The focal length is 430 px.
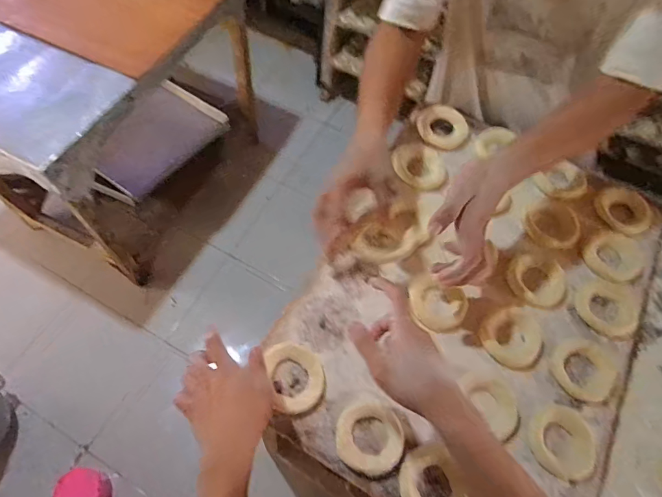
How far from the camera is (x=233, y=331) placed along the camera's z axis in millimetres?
1697

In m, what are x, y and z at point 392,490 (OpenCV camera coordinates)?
(0.071, 0.284, 0.513)

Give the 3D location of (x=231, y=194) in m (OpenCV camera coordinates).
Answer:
(-0.417, -0.226, 1.771)

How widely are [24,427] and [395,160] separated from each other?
4.734 ft

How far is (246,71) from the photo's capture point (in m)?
1.593

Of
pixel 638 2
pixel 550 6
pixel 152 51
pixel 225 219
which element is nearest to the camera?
pixel 638 2

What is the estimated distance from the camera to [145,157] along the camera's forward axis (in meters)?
1.600

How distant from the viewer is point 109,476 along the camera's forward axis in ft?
4.227

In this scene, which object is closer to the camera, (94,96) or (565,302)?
(565,302)

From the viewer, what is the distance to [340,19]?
1.726 meters

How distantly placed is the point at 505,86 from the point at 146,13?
1.027 m

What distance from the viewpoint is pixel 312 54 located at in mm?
2195

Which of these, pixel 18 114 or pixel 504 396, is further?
pixel 18 114

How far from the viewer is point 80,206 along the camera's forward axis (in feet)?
3.639

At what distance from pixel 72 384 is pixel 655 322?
159.3cm

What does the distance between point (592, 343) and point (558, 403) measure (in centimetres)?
10.7

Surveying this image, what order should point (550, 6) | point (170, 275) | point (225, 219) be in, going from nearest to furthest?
1. point (550, 6)
2. point (170, 275)
3. point (225, 219)

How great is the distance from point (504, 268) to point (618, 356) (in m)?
0.183

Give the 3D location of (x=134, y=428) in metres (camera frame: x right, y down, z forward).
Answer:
(-0.656, 0.601, 1.387)

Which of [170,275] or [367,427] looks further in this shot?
[170,275]

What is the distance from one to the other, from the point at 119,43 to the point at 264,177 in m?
0.792

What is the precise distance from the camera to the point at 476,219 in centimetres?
53.7

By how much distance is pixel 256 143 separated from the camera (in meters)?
1.836
